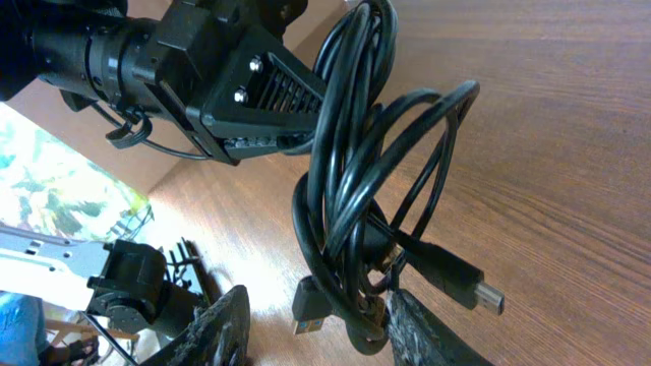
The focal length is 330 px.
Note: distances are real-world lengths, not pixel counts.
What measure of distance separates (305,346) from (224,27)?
336mm

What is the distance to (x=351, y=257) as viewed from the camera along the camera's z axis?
112 millimetres

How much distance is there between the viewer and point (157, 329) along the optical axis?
0.409 m

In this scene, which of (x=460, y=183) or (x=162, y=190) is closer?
(x=460, y=183)

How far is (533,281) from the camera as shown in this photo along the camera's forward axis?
0.292 m

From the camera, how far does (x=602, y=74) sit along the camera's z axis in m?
0.380

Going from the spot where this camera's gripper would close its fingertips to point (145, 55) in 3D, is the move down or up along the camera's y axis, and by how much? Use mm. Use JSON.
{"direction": "up", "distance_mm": 95}

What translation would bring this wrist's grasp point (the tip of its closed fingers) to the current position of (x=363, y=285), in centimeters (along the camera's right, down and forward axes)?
(1.6, 0.4, 3.0)

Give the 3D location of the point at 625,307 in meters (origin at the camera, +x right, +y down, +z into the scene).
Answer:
(0.230, 0.095, 0.249)

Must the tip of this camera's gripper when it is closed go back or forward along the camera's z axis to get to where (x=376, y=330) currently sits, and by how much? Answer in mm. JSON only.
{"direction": "forward", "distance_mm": 31}

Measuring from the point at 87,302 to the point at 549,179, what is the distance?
19.78 inches

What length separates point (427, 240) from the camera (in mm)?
372

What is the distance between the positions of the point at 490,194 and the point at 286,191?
323 mm

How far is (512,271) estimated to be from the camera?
1.003 ft

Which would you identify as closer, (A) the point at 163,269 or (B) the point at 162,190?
(A) the point at 163,269

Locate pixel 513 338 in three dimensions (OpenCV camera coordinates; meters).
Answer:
(0.160, 0.131, 0.275)

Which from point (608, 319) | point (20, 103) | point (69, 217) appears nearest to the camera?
point (608, 319)

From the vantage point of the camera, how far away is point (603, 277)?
26.7 cm

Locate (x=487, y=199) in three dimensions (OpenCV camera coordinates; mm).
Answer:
(182, 19, 363)

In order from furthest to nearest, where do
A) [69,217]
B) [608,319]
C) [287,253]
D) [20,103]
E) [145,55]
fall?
[69,217] → [20,103] → [287,253] → [608,319] → [145,55]

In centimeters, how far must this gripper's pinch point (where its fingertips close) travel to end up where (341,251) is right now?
2.0

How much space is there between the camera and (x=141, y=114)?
0.672ft

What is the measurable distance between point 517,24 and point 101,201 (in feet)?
8.625

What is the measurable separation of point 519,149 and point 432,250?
31.5 cm

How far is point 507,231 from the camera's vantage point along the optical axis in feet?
1.087

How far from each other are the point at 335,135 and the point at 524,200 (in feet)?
1.020

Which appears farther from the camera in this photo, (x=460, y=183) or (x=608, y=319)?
(x=460, y=183)
